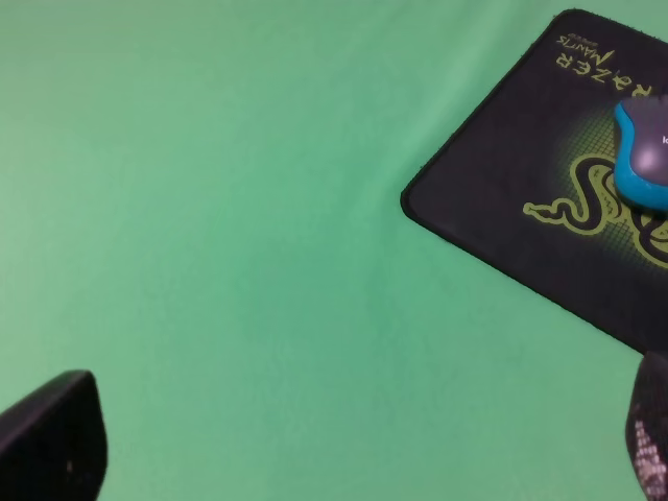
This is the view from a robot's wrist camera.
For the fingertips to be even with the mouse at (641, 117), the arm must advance 31.6 centimeters.
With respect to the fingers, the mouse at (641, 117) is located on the right.
